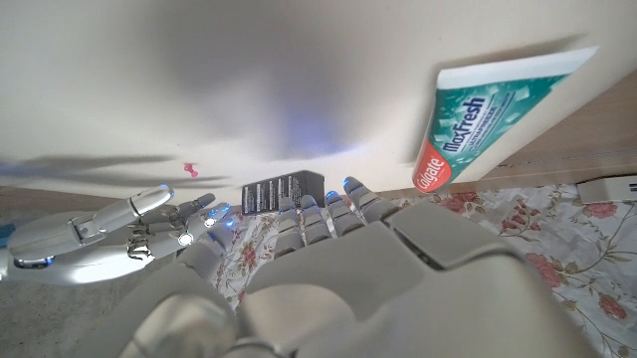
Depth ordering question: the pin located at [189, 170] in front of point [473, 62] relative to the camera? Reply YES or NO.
NO

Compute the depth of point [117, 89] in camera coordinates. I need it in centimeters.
11.6 centimeters

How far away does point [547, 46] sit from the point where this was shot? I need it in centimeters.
10.2 centimeters

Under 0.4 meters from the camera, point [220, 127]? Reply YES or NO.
YES

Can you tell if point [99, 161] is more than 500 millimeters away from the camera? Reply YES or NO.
NO

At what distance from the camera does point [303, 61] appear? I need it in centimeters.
10.3 centimeters

